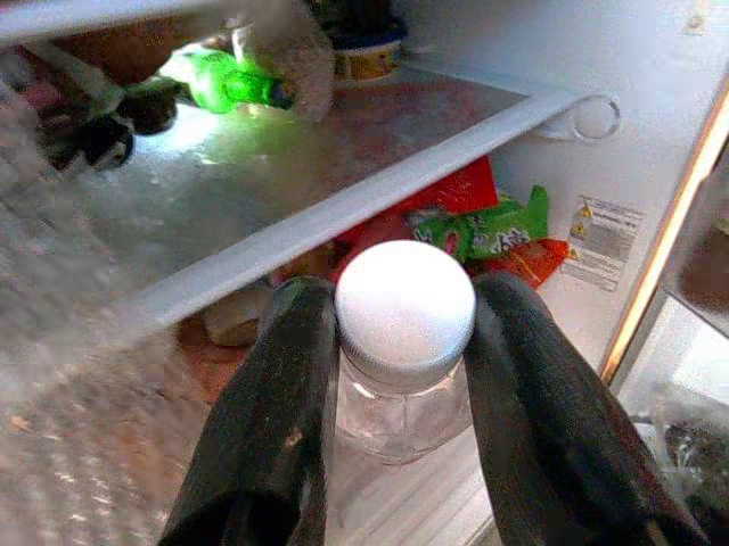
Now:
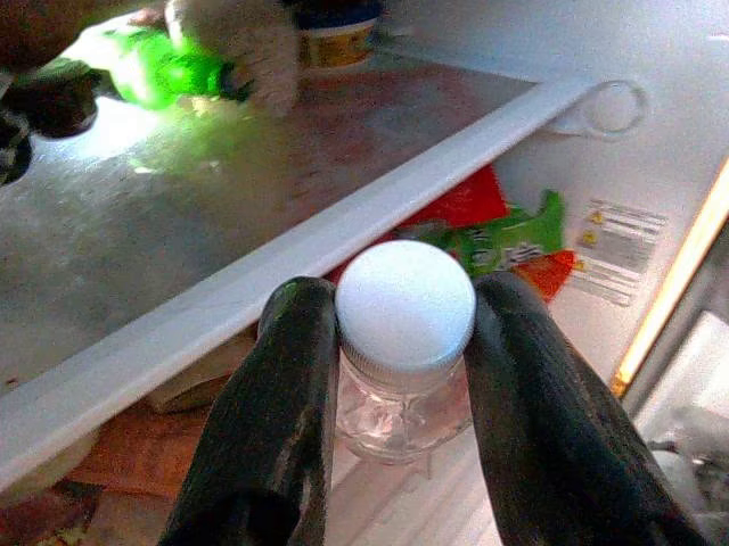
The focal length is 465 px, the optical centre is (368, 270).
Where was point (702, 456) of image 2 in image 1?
[672, 423]
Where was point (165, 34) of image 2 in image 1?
[231, 56]
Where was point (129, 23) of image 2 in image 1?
[204, 47]
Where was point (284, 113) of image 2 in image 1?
[320, 117]
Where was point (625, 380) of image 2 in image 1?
[615, 361]
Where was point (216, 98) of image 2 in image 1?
[268, 105]
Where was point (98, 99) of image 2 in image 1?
[178, 105]
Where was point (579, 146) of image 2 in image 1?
[564, 149]
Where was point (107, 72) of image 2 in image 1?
[187, 84]
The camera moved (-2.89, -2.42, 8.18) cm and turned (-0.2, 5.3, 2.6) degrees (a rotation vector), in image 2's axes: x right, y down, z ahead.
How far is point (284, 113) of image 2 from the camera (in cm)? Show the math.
Same point in image 1: (320, 117)
Lens distortion: small
Corrected for the turn = (320, 117) rotated by (0.2, -5.3, -2.6) degrees = (269, 116)
Disparity in x = 269 - 284 = -15 px
Pixels from centre = 269 - 368 = -99 px
Depth = (focal length * move right - pixels from centre * move ahead) / disparity = (465 * (-2.89) - (-99) * 8.18) / (-15) = (-1343.85 - (-809.82)) / (-15) = -534.03 / (-15) = 35.6 cm
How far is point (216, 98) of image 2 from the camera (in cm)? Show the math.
Same point in image 1: (268, 105)
Lens distortion: small
Corrected for the turn = (268, 105) rotated by (0.2, -5.3, -2.6) degrees = (214, 105)
Disparity in y = 105 - 98 = 7 px, too small to triangulate
Depth by eye ~ 33.9 cm
